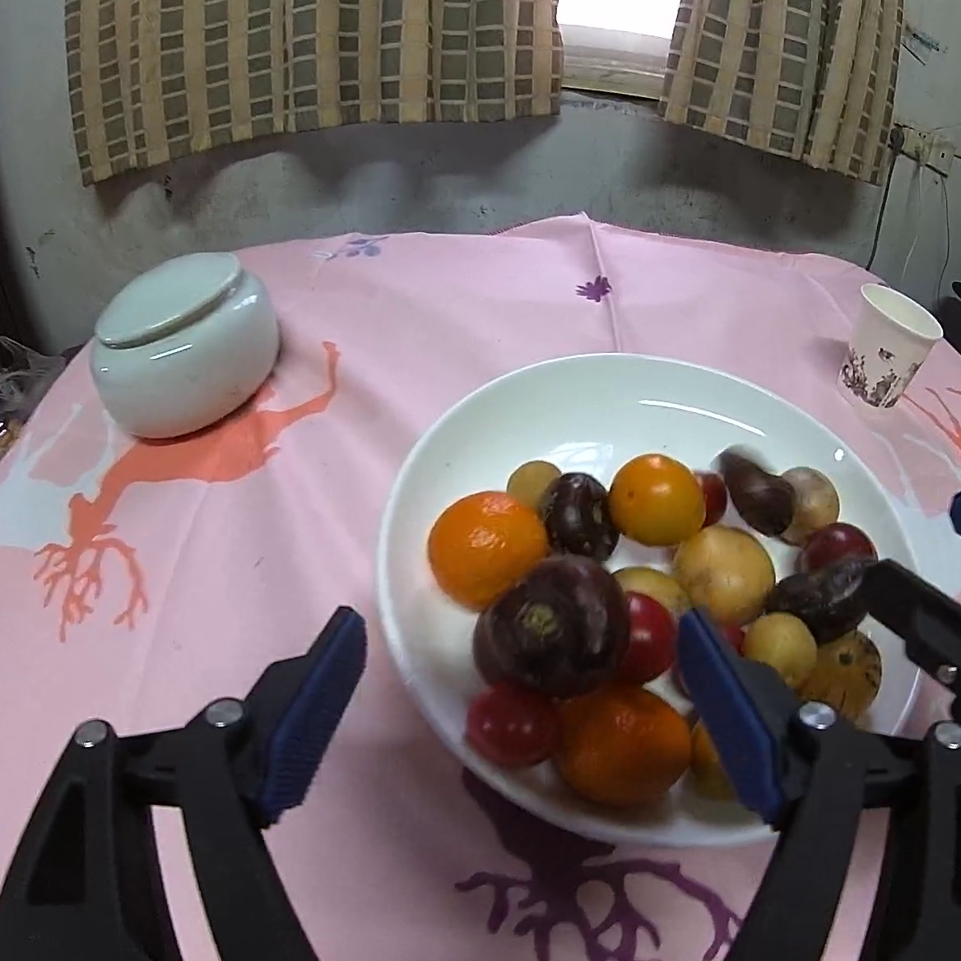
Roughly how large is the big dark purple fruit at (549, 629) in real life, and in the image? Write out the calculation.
Actual size: about 3.8 cm
Edges: (513, 587), (598, 686)
Size in the image = sqrt((598 - 513)^2 + (686 - 587)^2) = 130 px
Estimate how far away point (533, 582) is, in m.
0.144
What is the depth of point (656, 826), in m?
0.127
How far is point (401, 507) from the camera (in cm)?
20.8
